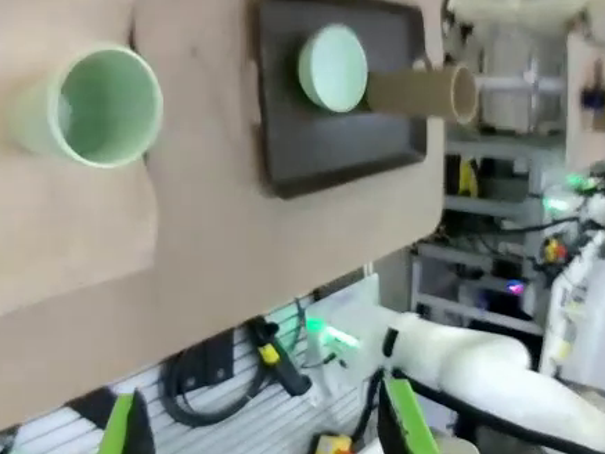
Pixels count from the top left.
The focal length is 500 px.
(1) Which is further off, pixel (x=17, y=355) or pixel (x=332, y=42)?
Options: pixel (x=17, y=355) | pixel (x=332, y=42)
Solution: pixel (x=332, y=42)
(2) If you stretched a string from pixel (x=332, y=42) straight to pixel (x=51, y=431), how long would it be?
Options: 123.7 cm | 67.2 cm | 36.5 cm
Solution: 67.2 cm
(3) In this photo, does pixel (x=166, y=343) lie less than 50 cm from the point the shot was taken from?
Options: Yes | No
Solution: No
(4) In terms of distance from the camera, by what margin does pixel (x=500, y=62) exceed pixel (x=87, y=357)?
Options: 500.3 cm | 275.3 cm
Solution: 275.3 cm
